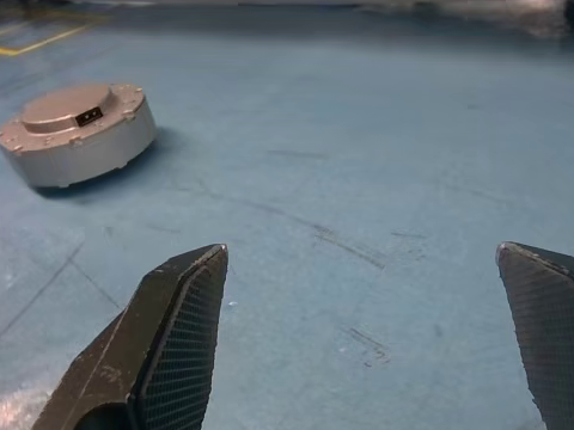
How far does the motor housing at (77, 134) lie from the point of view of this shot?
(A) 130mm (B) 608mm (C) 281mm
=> C
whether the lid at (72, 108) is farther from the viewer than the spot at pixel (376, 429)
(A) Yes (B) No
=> A
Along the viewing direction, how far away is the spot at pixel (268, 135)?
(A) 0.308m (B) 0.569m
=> A
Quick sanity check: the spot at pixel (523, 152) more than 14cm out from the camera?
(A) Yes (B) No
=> A
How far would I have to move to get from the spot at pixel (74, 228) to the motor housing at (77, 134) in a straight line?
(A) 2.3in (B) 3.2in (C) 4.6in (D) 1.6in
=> A
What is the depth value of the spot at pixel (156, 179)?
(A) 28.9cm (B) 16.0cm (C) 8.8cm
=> A
